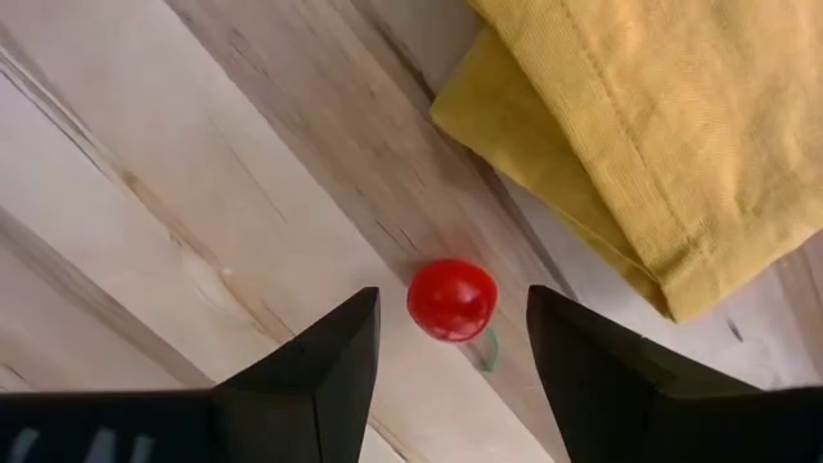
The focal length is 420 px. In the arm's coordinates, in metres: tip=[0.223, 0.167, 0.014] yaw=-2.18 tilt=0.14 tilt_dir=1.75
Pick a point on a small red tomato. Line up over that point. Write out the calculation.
Small red tomato: pixel (453, 290)
Going straight down, the gripper lands at: (460, 285)
Error right in the image ≈ -0.002 m
Error up in the image ≈ -0.001 m
Image right, in the arm's axes = (cos(yaw), sin(yaw)) = (cos(-2.18), sin(-2.18)) = (-0.572, -0.820)
Image up, in the arm's axes = (-sin(yaw), cos(yaw)) = (0.820, -0.572)
Move = error right * image right + error up * image up = -0.002 * (-0.572, -0.820) + (-0.001) * (0.820, -0.572) = (0.000, 0.002) m
Target = tip + move = (0.223, 0.167) + (0.000, 0.002) = (0.223, 0.169) m
Length of the move = sqrt(0.000^2 + 0.002^2) = 0.002 m
Lined up to begin with (within 0.02 m)? 0.002 < 0.02, so yes
